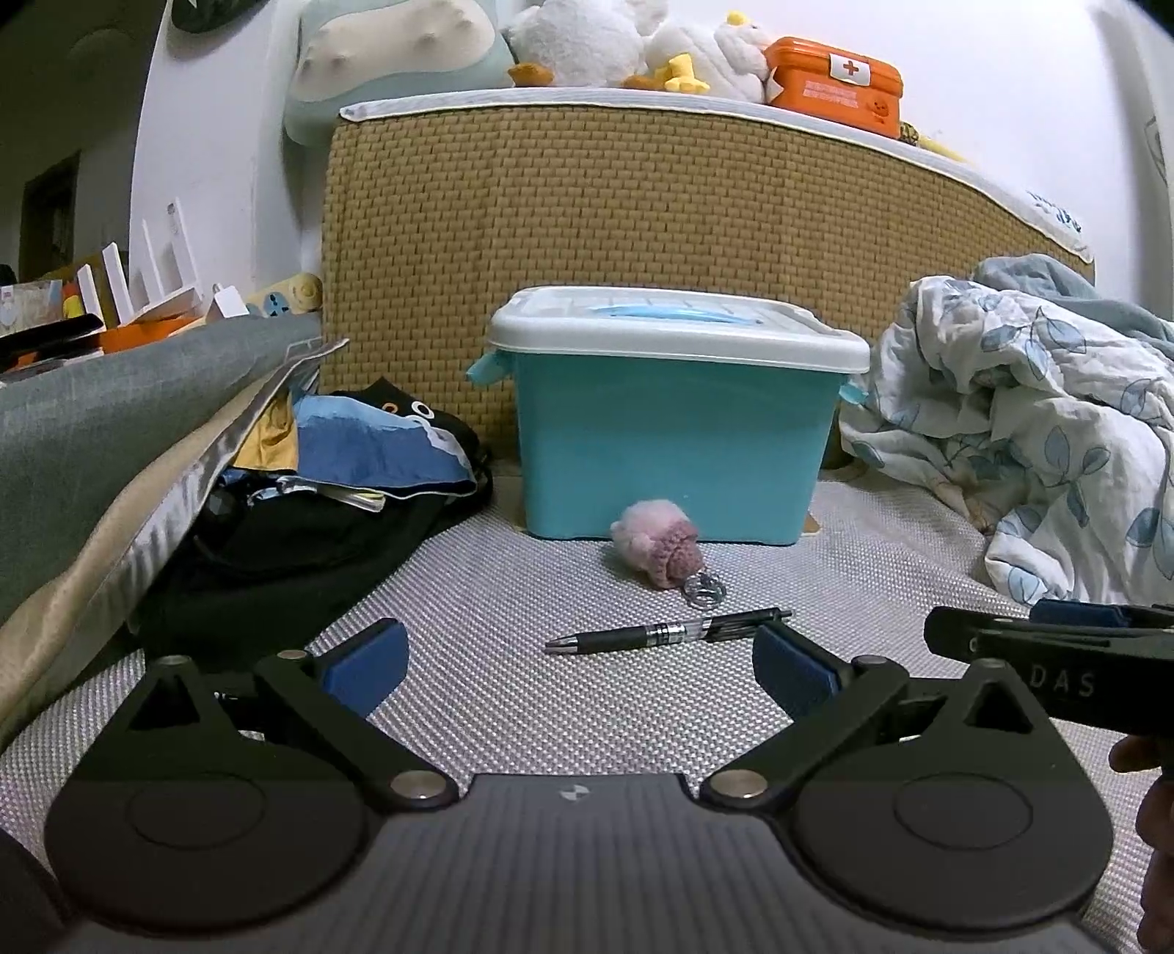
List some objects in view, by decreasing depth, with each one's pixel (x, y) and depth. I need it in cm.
- white plush toy: [595, 43]; 52.5 cm
- white plush toy: [730, 59]; 52.3 cm
- orange first aid box: [814, 78]; 51.7 cm
- blue cloth: [343, 440]; 39.9 cm
- teal plastic storage box: [720, 408]; 35.4 cm
- pink plush keychain: [656, 538]; 33.5 cm
- gray fabric mat: [478, 603]; 32.5 cm
- black pen: [726, 627]; 29.1 cm
- black bag: [246, 584]; 25.1 cm

